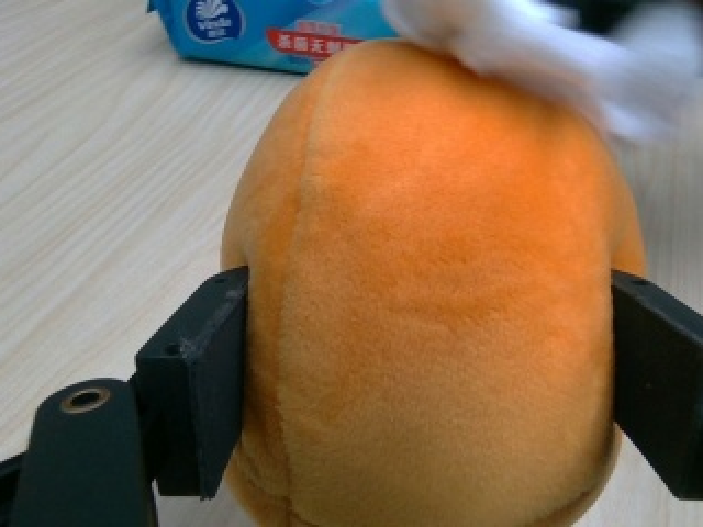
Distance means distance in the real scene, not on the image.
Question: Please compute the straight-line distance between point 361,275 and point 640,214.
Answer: Approx. 23.3cm.

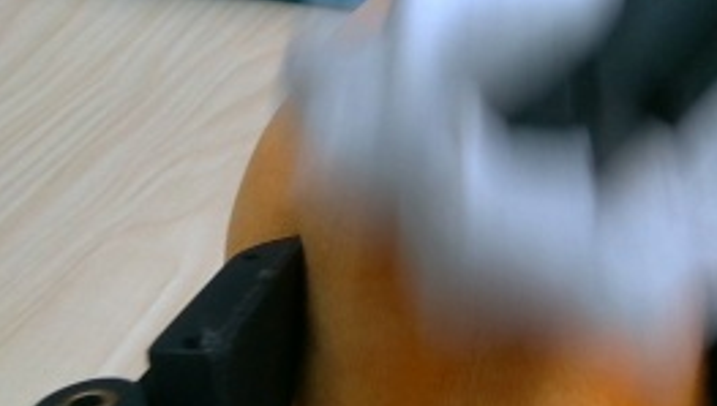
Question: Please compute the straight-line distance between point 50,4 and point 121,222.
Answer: Approx. 14.2cm.

